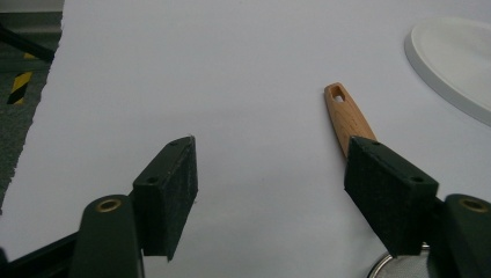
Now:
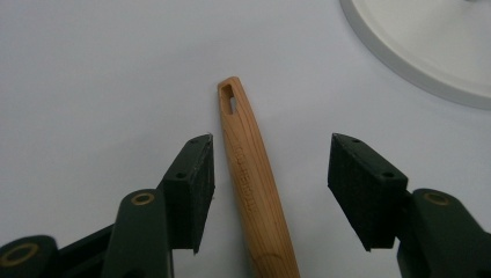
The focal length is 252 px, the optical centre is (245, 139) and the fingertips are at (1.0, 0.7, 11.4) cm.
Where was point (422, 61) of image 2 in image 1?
[476, 101]
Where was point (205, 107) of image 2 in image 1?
[314, 101]
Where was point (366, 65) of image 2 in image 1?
[428, 98]
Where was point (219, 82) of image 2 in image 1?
[326, 86]
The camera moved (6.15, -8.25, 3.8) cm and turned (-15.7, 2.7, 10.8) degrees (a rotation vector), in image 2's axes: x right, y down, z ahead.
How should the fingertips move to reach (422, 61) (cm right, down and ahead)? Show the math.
Match in image 1: (476, 101)
Lens distortion: small
Without the rotation = (476, 101) rotated by (15.7, -2.7, -10.8) degrees = (460, -17)
Disparity in y = -17 − 61 = -78 px
Pixels from centre = -17 − 139 = -156 px
Depth = (focal length × move down − pixels from centre × move ahead) / disparity = (252 × (-8.25) − (-156) × 3.8) / (-78) = (-2079 − (-592.8)) / (-78) = -1486.2 / (-78) = 19.1 cm
Right of the camera = (x − centre x) × depth / focal length = (422 − 245) × 19.1 / 252 = 13.4 cm
Down from the camera = (y − centre y) × depth / focal length = (61 − 139) × 19.1 / 252 = -5.9 cm
From the fingertips = (right, down, depth) − fingertips = (13.4, -5.9, 19.1) − (1.0, 0.7, 11.4) = (12.4, -6.6, 7.7) cm
Between the fingers? no
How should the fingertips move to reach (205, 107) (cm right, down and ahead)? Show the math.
Match in image 1: (314, 101)
Lens distortion: small
Without the rotation = (314, 101) rotated by (15.7, -2.7, -10.8) degrees = (291, 14)
Disparity in y = 14 − 107 = -93 px
Pixels from centre = 14 − 139 = -125 px
Depth = (focal length × move down − pixels from centre × move ahead) / disparity = (252 × (-8.25) − (-125) × 3.8) / (-93) = (-2079 − (-475)) / (-93) = -1604 / (-93) = 17.2 cm
Right of the camera = (x − centre x) × depth / focal length = (205 − 245) × 17.2 / 252 = -2.7 cm
Down from the camera = (y − centre y) × depth / focal length = (107 − 139) × 17.2 / 252 = -2.2 cm
From the fingertips = (right, down, depth) − fingertips = (-2.7, -2.2, 17.2) − (1.0, 0.7, 11.4) = (-3.7, -2.9, 5.8) cm
Between the fingers? no
